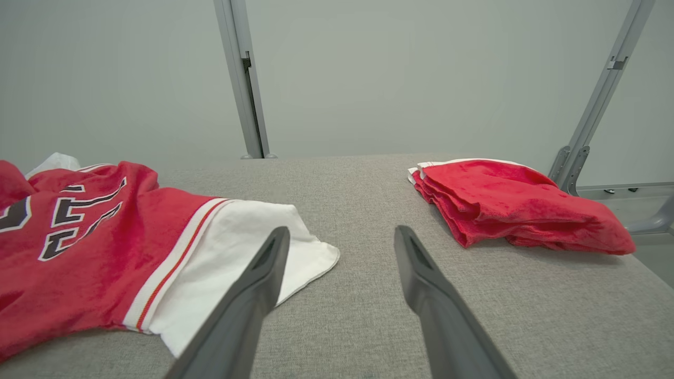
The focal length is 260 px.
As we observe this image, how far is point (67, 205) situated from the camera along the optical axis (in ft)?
0.705

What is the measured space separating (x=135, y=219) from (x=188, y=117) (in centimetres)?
60.3

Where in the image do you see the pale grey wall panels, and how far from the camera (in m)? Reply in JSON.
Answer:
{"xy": [422, 79], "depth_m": 0.693}

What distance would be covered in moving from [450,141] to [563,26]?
0.395 meters

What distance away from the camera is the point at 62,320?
16.1cm

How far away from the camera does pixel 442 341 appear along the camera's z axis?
0.217 ft

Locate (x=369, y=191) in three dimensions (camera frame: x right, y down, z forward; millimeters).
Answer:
(41, -23, 329)

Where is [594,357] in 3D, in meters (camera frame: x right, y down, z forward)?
(0.172, 0.099, 0.162)

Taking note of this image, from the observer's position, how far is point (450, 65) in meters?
0.679

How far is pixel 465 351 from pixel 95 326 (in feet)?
0.739

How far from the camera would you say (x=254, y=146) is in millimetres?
762

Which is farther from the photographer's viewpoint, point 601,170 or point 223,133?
point 601,170

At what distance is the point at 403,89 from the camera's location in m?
0.703

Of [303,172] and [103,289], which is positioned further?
[303,172]

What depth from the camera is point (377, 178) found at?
1.193 feet

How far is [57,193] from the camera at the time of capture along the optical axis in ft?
0.719

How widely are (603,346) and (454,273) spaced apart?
0.351 ft

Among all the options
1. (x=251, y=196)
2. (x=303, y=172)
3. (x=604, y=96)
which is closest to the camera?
(x=251, y=196)
